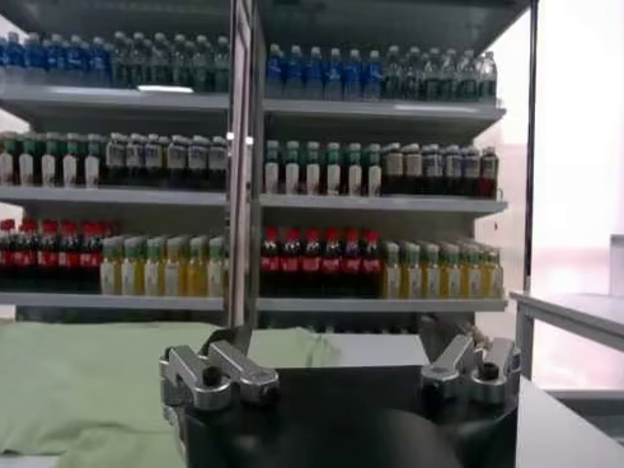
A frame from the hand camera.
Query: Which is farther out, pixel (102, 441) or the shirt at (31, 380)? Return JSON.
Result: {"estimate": "shirt at (31, 380)"}
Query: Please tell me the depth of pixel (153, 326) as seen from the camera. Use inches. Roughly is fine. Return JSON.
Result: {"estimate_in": 29}
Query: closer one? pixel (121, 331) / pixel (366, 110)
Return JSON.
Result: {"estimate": "pixel (121, 331)"}
